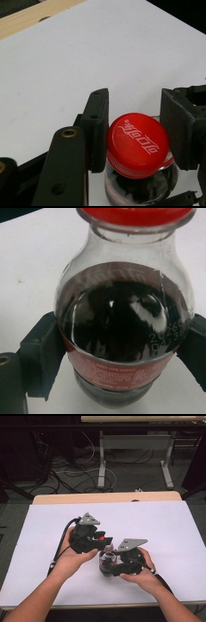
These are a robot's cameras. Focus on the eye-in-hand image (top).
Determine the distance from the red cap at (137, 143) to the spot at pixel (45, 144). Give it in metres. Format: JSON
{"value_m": 0.236}
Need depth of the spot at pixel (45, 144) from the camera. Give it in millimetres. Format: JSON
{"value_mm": 287}
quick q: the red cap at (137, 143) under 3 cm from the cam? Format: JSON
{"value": false}
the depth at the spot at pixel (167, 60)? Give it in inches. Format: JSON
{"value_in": 15.4}
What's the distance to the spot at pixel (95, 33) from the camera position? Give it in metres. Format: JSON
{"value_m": 0.425}
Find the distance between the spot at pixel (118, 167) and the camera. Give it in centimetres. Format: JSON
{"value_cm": 7.7}
